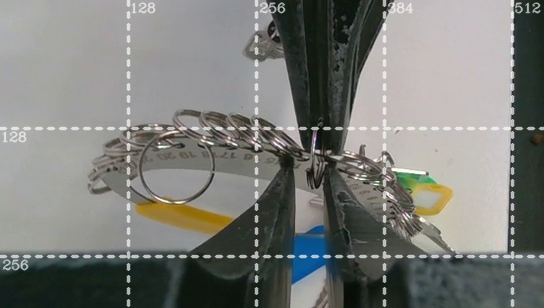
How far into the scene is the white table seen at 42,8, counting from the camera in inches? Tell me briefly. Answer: 15.2 in or so.
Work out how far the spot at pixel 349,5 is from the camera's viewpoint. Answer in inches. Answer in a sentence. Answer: That's 4.2 in.
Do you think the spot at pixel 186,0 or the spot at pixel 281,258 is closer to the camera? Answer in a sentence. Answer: That would be the spot at pixel 281,258.
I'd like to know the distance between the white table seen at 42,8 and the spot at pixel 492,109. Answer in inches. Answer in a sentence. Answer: My estimate is 14.9 in.
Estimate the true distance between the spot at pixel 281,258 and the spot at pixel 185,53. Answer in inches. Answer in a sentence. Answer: That's roughly 10.4 in.
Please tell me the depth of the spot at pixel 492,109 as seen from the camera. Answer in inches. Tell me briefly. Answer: Close to 10.0 in.
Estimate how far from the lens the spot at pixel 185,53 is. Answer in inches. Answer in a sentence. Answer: I'd say 12.9 in.
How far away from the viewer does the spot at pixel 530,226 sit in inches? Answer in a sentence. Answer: That's 9.4 in.
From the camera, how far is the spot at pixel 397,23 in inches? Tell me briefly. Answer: 11.6 in.
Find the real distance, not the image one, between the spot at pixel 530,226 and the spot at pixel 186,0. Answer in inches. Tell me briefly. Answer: Just about 11.9 in.
